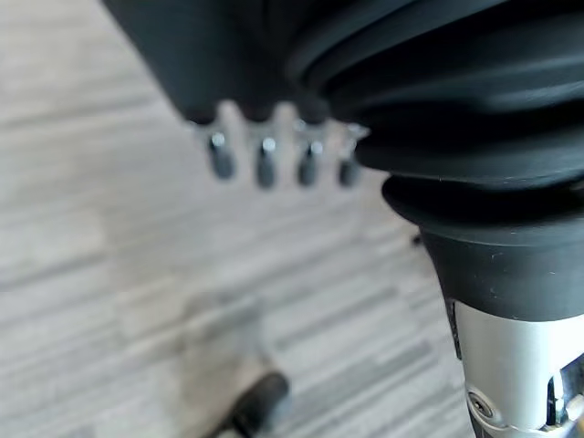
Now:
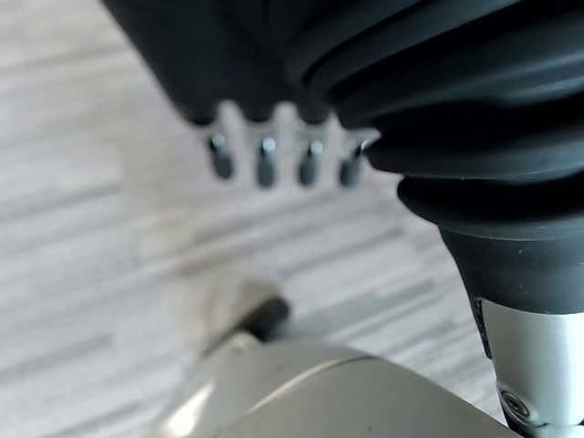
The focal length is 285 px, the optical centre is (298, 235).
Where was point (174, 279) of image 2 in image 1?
[161, 359]
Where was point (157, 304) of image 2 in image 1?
[142, 390]
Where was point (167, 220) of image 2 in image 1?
[154, 291]
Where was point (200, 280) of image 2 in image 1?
[189, 359]
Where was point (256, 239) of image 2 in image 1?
[250, 308]
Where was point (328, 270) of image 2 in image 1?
[324, 338]
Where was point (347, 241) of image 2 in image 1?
[343, 304]
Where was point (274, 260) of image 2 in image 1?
[268, 330]
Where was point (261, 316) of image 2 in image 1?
[256, 395]
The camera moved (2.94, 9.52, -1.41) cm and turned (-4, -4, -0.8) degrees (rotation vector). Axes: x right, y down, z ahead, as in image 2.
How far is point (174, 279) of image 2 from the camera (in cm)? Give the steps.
Match in image 1: (161, 359)
Lens distortion: small
Without the rotation = (161, 359) rotated by (4, 4, 0.8) degrees = (186, 331)
Parallax in y = 331 - 279 = 52 px
Pixels from centre = 331 - 235 = 96 px
Depth = (focal length * move down - pixels from centre * move ahead) / parallax = (285 * 9.52 - 96 * (-1.41)) / 52 = (2713.2 - (-135.36)) / 52 = 2848.56 / 52 = 54.8 cm
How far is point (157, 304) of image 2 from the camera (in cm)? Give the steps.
Match in image 1: (142, 390)
Lens distortion: small
Without the rotation = (142, 390) rotated by (4, 4, 0.8) degrees = (170, 359)
Parallax in y = 359 - 304 = 55 px
Pixels from centre = 359 - 235 = 124 px
Depth = (focal length * move down - pixels from centre * move ahead) / parallax = (285 * 9.52 - 124 * (-1.41)) / 55 = (2713.2 - (-174.84)) / 55 = 2888.04 / 55 = 52.5 cm
